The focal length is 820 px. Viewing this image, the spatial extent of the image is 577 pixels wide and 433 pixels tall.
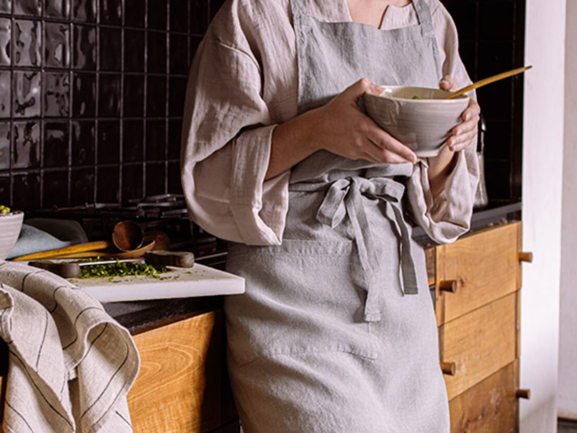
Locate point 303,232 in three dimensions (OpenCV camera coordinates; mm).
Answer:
(25, 26, 1326)

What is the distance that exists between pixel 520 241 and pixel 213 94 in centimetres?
148

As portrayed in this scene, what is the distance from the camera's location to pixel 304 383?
1.25 m

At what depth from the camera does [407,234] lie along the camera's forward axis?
1.41 m

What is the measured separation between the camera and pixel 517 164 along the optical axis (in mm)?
2539

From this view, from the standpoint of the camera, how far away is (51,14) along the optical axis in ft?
6.26

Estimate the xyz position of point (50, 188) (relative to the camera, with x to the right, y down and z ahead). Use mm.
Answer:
(-564, -66, 1939)

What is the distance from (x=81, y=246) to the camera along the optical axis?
4.49 ft

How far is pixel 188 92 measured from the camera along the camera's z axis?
4.36ft

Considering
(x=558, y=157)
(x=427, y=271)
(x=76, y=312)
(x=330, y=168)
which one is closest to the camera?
(x=76, y=312)

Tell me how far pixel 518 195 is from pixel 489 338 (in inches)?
19.8

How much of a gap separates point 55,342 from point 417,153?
58cm

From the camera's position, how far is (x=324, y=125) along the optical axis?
47.7 inches

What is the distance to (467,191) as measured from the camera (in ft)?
4.82

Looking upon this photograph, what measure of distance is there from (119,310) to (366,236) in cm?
43

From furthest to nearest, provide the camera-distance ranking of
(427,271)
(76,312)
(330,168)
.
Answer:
(427,271) > (330,168) > (76,312)

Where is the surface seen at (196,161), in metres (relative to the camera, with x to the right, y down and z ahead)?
(-0.15, -0.09, 1.31)

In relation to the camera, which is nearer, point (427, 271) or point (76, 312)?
point (76, 312)

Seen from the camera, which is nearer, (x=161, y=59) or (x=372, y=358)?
(x=372, y=358)

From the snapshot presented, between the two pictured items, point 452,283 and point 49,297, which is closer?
point 49,297

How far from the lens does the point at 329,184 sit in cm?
134

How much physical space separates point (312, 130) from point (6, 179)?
0.91 metres

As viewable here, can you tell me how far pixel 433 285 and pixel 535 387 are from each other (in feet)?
3.07
